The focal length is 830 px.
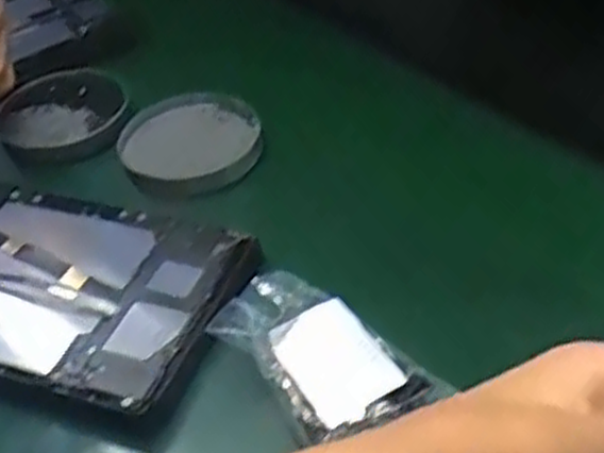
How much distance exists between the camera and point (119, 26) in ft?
2.806

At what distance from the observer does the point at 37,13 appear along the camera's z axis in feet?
2.840

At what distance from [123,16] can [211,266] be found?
412 millimetres

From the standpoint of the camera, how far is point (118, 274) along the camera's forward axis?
1.846ft

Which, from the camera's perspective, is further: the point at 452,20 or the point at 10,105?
the point at 452,20

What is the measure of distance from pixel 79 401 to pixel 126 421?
0.096ft

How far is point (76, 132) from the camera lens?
0.728 metres

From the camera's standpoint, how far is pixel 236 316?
484 millimetres

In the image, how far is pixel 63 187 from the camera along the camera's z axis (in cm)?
66.2

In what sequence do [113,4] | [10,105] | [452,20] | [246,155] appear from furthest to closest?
1. [452,20]
2. [113,4]
3. [10,105]
4. [246,155]

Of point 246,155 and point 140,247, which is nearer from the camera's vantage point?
point 140,247

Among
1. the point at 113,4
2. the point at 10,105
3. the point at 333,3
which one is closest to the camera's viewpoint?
the point at 10,105

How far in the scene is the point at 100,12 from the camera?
86.2 centimetres

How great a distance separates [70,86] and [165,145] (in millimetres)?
149

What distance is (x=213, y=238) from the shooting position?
565 millimetres

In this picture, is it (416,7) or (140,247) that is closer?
(140,247)

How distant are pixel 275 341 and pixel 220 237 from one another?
0.115 meters

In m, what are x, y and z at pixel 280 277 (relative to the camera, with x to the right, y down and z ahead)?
(-0.013, 0.030, 0.500)

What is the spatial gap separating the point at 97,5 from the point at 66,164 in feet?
0.823

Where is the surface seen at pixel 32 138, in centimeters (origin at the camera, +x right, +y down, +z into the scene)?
(-23.5, -7.6, 72.9)

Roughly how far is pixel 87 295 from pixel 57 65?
14.08 inches

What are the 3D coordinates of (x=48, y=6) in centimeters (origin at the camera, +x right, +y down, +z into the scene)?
(-26.5, -23.0, 87.5)

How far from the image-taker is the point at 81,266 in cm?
56.9
